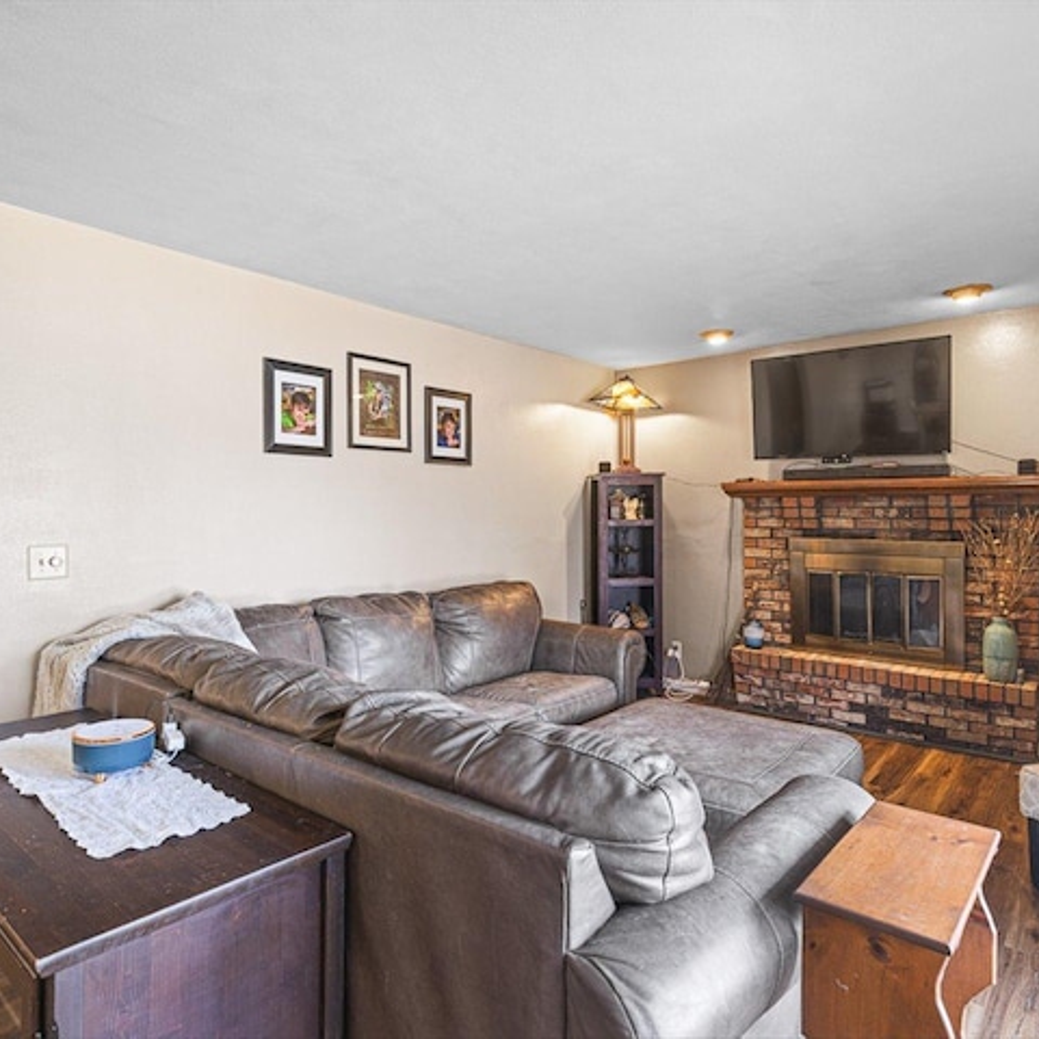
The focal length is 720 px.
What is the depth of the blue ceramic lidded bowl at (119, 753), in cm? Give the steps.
Edge pixels: (70, 749), (155, 749)
True span ≈ 18.0 cm
Apparent span = 155 - 70 = 85 px
Depth = focal length · true span / apparent span = 720 · 18.0 / 85 = 152.5 cm
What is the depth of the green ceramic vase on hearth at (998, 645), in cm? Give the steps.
Edge pixels: (1001, 616), (999, 682)
True span ≈ 33.6 cm
Apparent span = √((1001 - 999)² + (682 - 616)²) = 66 px
Depth = focal length · true span / apparent span = 720 · 33.6 / 66 = 366.5 cm
